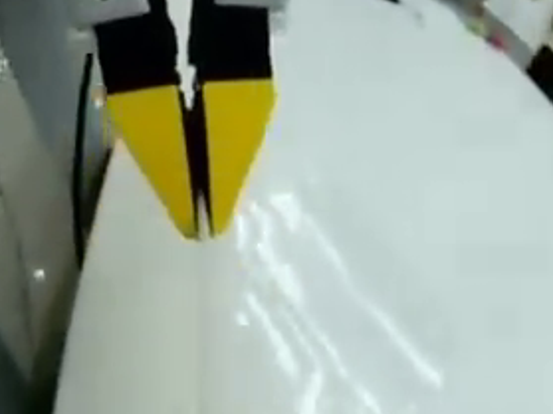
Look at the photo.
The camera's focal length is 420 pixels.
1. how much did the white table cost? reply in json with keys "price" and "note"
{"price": null, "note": "can't tell the price of the table from a photo"}
2. how far is point x=522, y=329 from the point at x=205, y=341 in real life
[cm]
around 28.3 centimeters
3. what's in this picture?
a gripper with yellow and black jaws over a shiny, mostly bare white surface.
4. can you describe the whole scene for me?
a gripper with yellow-tipped black fingers points down from the upper left over a glossy white tabletop, which has bright streaks of reflected light on it. there's a grey area with a thin dark line along the left side, and some blurry bits of clutter in the top right corner. the whole picture is fairly blurry.
